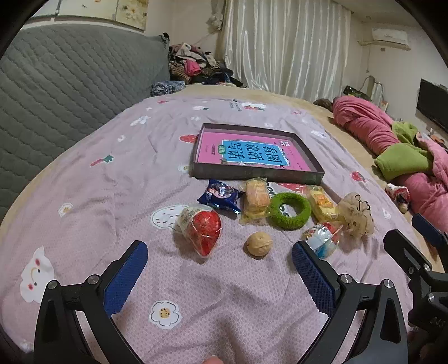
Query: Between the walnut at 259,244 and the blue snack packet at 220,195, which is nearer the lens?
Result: The walnut.
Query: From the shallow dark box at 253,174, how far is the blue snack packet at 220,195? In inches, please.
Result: Approximately 4.3 in.
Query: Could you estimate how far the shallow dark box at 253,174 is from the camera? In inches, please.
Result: Approximately 13.8 in.
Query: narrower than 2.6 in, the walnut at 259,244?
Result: Yes.
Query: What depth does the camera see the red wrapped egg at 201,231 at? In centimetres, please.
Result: Approximately 19.8 cm.
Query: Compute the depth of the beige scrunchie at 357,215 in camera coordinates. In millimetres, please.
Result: Approximately 206 mm.
